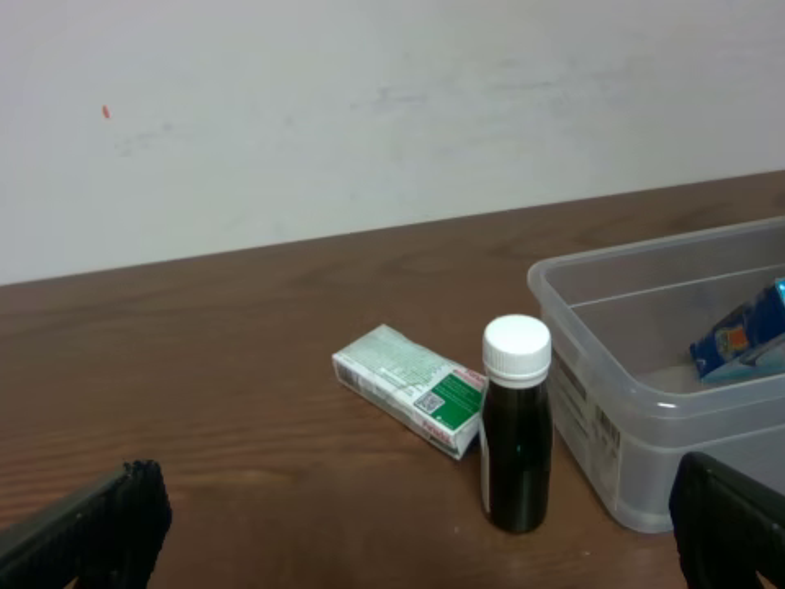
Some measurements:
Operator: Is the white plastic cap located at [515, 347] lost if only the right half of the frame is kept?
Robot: no
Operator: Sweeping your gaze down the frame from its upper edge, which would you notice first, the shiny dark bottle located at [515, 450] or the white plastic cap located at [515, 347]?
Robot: the white plastic cap
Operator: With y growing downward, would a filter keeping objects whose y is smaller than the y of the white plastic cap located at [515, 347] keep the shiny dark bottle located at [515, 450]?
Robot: no
